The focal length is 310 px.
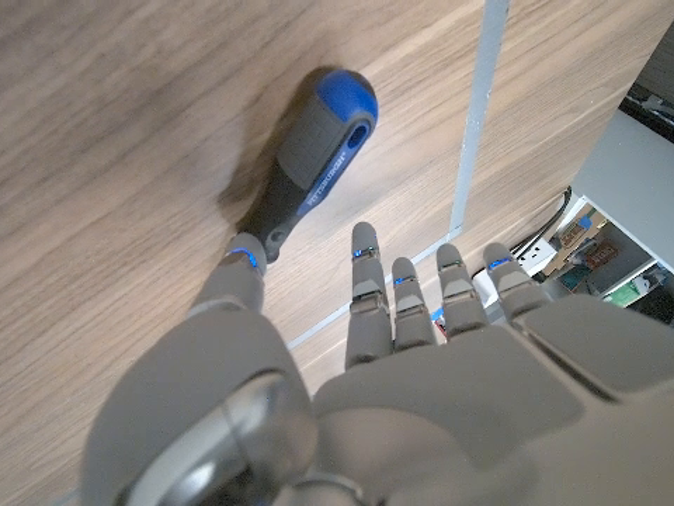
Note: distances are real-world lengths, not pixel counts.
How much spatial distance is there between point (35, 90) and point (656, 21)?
0.431 m

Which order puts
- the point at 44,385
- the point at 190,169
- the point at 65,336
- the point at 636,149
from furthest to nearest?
the point at 636,149, the point at 44,385, the point at 65,336, the point at 190,169

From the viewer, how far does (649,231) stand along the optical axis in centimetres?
122.3

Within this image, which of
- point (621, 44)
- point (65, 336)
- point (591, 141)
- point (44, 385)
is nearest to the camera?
point (65, 336)

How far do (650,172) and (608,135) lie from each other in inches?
8.84

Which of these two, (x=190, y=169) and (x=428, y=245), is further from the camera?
(x=428, y=245)

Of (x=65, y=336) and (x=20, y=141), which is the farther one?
(x=65, y=336)

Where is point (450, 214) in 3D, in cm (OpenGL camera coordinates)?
(12.2, 3.8, -33.7)

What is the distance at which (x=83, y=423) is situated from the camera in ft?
0.873

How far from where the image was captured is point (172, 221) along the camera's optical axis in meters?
0.172

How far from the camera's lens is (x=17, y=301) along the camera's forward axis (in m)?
0.159

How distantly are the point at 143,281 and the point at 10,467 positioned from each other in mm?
227

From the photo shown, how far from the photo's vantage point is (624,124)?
144.0cm

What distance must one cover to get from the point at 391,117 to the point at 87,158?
15.8 cm

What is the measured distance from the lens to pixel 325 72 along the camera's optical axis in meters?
0.156

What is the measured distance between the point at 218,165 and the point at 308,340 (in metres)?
0.270

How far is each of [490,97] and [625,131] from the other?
5.680 feet

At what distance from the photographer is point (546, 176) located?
0.400 meters

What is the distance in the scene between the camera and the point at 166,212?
167 mm

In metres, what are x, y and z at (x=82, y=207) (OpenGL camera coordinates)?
(-0.116, 0.019, -0.143)

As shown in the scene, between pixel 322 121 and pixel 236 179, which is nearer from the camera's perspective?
pixel 322 121

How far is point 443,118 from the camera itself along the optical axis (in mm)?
224

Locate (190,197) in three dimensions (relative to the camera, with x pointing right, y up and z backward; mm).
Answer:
(-78, 27, -167)
